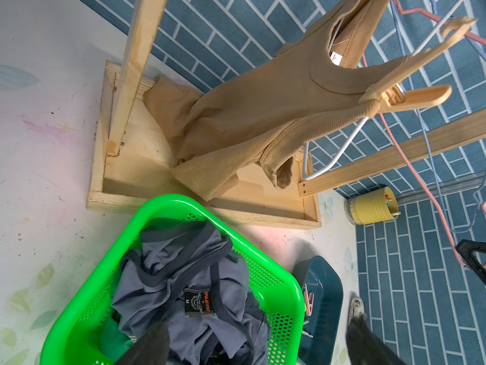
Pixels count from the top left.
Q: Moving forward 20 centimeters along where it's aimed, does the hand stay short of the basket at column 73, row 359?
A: Nope
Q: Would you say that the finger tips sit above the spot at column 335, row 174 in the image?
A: Nope
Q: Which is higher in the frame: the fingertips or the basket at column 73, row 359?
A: The fingertips
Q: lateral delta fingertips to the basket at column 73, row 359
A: 21.7 centimeters left
